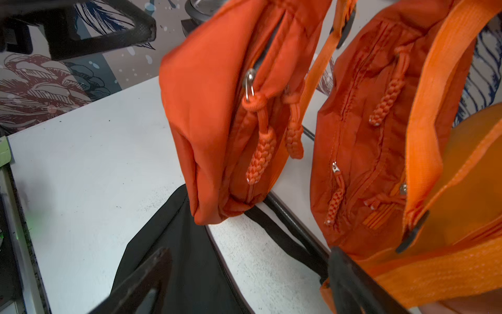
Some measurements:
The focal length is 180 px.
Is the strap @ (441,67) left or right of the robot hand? My answer: right.
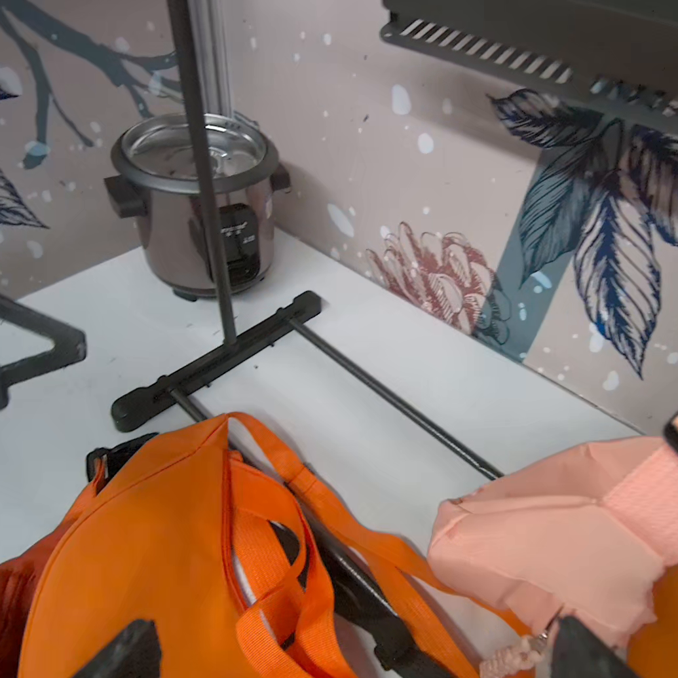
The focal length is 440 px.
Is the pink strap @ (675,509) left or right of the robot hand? My answer: right.
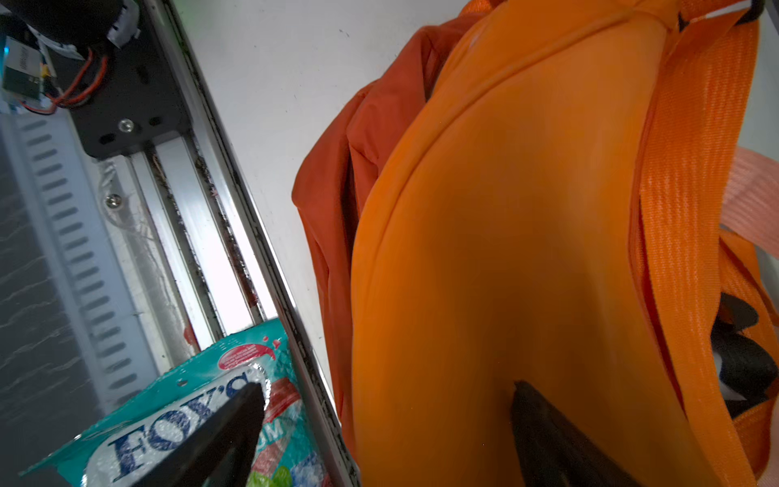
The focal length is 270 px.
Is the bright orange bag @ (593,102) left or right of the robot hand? My answer: right.
